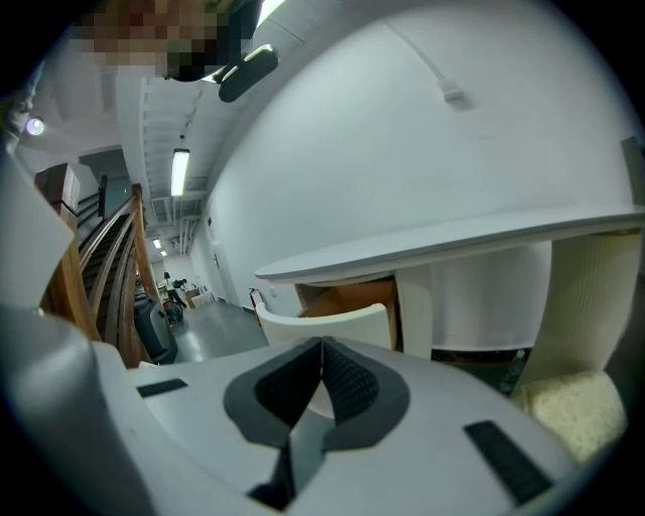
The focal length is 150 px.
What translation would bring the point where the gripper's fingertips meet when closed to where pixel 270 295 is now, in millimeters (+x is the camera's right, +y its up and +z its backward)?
(-570, -345, -1455)

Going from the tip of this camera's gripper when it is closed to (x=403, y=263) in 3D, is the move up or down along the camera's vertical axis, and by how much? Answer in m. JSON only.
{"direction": "up", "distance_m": 0.048}

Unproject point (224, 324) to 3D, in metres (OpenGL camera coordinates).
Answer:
(-1.600, -1.044, -2.069)

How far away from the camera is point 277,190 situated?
1115mm

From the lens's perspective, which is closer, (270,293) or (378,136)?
(378,136)

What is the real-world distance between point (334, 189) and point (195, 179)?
2925 millimetres

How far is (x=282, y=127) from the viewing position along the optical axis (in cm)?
93.3

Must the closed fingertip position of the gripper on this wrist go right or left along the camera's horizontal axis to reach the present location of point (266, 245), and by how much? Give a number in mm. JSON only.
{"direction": "left", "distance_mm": 537}

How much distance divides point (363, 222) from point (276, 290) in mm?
1096

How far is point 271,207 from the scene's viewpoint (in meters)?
1.21

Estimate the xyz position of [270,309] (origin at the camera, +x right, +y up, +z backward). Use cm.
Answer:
(-61.8, -58.9, -165.2)

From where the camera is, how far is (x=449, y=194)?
1.629 ft

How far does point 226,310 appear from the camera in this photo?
2.64 m

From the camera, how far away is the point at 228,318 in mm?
2226

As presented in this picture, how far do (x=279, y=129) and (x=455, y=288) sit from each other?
153.1 centimetres

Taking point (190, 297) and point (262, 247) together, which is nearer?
point (262, 247)

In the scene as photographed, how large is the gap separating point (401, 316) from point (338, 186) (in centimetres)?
74.9

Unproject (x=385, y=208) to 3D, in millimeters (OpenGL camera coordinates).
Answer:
(295, 245, -681)

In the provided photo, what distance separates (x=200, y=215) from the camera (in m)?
3.03

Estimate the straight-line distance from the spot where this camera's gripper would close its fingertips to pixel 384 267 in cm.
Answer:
11.1

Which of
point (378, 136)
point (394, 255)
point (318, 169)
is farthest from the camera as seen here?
point (318, 169)

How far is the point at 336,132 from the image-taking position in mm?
717

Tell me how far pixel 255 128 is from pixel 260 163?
0.42 metres

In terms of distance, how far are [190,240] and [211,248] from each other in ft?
9.38

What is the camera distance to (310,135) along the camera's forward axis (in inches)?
32.10

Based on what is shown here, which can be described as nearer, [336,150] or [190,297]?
[336,150]

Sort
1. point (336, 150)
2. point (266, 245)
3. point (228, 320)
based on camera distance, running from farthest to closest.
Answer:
point (228, 320), point (266, 245), point (336, 150)
